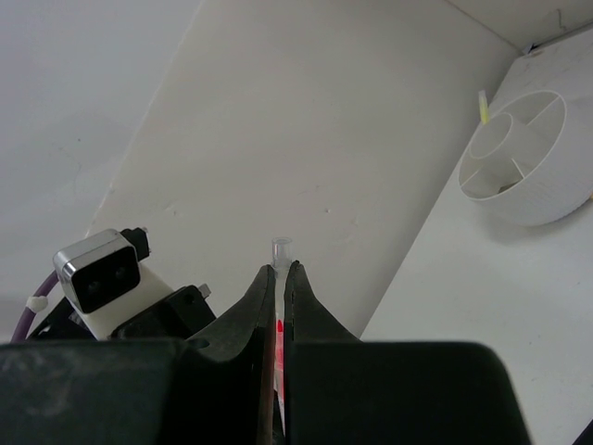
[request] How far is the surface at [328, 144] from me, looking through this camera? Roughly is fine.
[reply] 70 cm
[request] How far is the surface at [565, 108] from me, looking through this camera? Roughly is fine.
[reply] 37 cm
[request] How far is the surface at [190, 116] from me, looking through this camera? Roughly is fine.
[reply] 66 cm
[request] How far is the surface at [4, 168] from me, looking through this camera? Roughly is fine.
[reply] 64 cm
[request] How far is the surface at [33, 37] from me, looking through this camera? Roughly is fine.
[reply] 62 cm
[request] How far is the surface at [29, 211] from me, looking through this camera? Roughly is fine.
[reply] 66 cm
